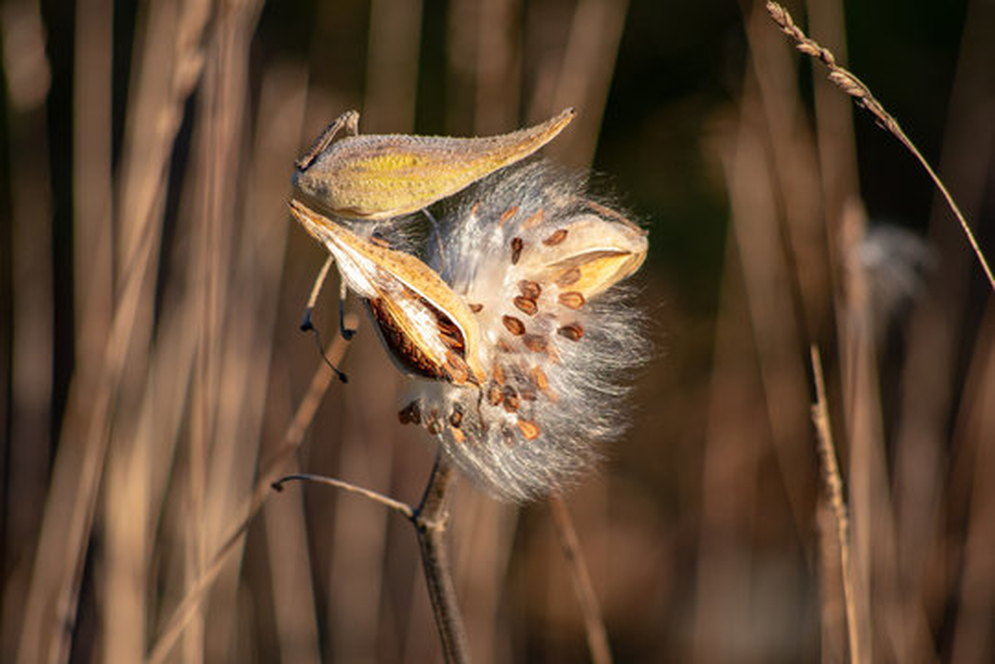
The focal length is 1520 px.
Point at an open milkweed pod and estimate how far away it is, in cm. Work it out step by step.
Location: (537, 332)
Edge pixels: (522, 498), (548, 166)
Span in pixels = sqrt((548 - 522)**2 + (498 - 166)**2) = 333 px
Actual span ~ 11.3 cm
Depth = focal length * actual span / span in pixels = 1520 * 11.3 / 333 = 51.6 cm
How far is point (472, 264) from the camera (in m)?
0.514
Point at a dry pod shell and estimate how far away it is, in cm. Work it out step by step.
Location: (408, 165)
Edge pixels: (293, 183), (570, 120)
Span in pixels = sqrt((570 - 293)**2 + (183 - 120)**2) = 284 px
Actual span ~ 8.7 cm
Depth = focal length * actual span / span in pixels = 1520 * 8.7 / 284 = 46.6 cm
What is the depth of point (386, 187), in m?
0.462
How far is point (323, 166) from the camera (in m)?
0.464
